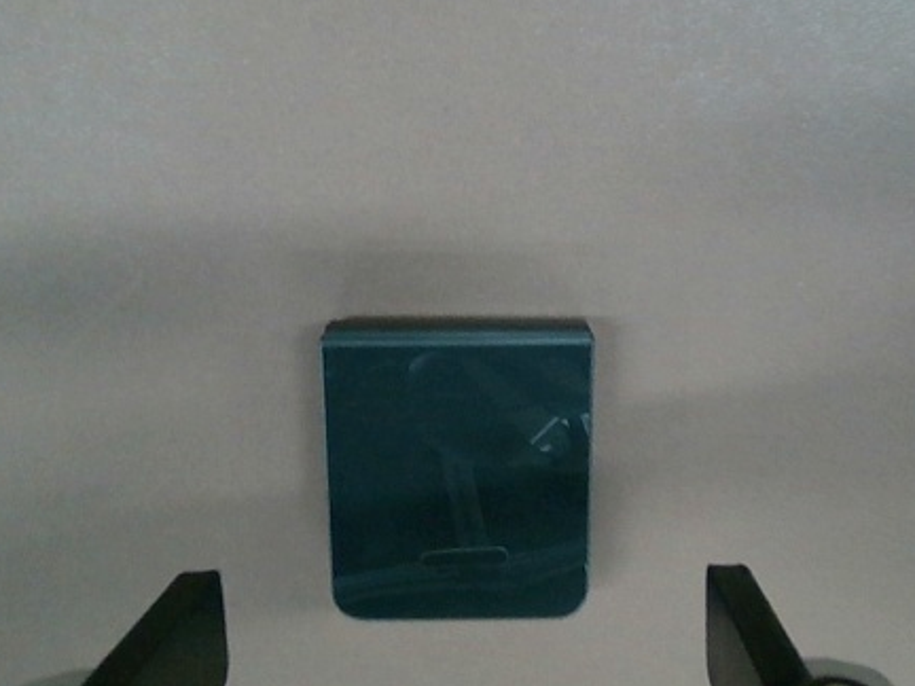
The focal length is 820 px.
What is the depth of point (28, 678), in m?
0.239
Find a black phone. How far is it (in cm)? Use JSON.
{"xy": [456, 468], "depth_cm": 21.4}
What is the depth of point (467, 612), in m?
0.223
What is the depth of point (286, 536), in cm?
23.5
